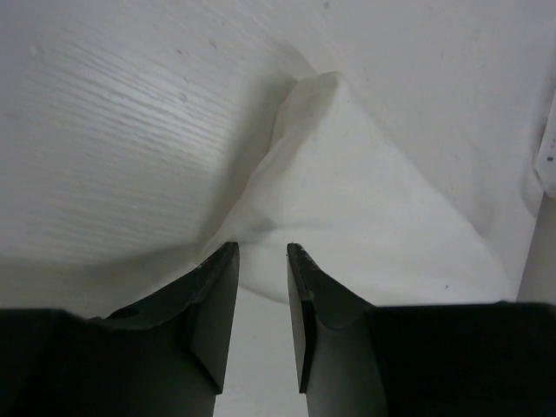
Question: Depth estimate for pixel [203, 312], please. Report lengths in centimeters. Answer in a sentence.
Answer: Looking through the camera, pixel [203, 312] is about 9 centimetres away.

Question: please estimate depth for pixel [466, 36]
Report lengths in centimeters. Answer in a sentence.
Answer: Judging by eye, pixel [466, 36] is 30 centimetres from the camera.

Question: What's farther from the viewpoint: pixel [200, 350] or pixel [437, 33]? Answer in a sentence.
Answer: Comparing pixel [437, 33] and pixel [200, 350], the more distant object is pixel [437, 33].

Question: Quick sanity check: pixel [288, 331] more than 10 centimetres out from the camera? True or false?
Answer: True.

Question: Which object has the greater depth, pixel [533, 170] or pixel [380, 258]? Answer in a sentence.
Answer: Looking at pixel [533, 170] and pixel [380, 258], the one further back is pixel [533, 170].

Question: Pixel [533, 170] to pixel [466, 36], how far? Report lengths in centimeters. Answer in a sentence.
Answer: The straight-line distance between pixel [533, 170] and pixel [466, 36] is 39 centimetres.

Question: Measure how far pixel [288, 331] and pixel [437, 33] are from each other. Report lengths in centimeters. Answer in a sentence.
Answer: Measured in 3D, the distance from pixel [288, 331] to pixel [437, 33] is 25 centimetres.

